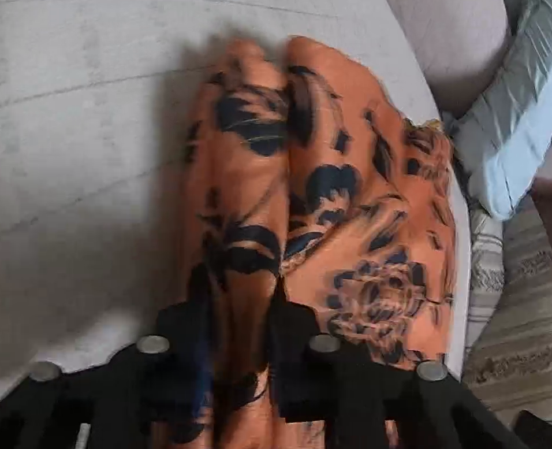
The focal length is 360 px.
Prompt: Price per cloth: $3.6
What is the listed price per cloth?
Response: $3.6 per cloth

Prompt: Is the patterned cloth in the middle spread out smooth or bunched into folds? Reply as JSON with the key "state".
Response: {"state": "bunched into folds"}

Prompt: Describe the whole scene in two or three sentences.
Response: An orange cloth with a dark floral print lies in folds on a pale surface with faint lines. Black gripper fingers reach in from the bottom of the view. Soft furnishings, including a pale blue pillow and striped fabric, are visible at the right beyond the surface's curved edge.

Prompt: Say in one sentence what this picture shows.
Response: A black gripper is positioned over a rumpled orange cloth with dark flowers on a pale surface.

Prompt: I want the one farther from the camera, the grey pillow at <515, 100> or the point at <521, 308>.
Response: The point at <521, 308>.

Prompt: Does point <514, 222> lie beyond 60 cm of the camera? True or false?
Response: True.

Prompt: From the camera's point of view, is the point at <1, 77> more than 4.3 cm away? True or false?
Response: True.

